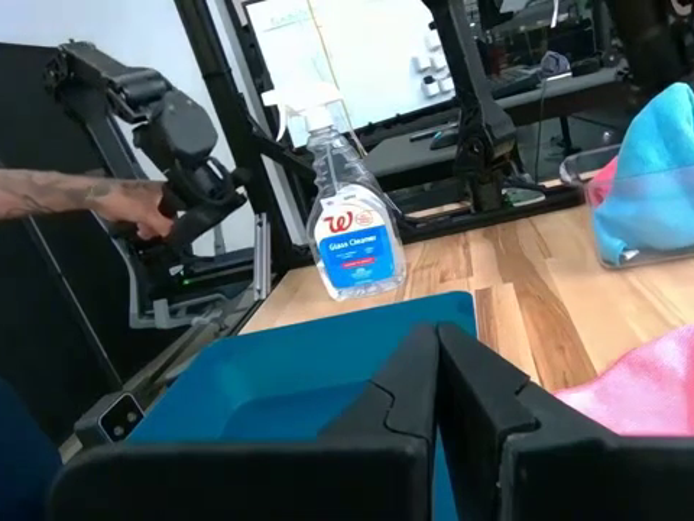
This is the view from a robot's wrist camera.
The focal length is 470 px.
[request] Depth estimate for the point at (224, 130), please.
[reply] About 77.5 cm
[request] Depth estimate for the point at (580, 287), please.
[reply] About 47.5 cm
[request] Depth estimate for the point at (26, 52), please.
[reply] About 236.6 cm
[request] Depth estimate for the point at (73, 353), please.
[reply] About 256.0 cm
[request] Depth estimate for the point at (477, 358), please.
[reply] About 8.2 cm
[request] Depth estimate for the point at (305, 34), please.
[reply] About 328.2 cm
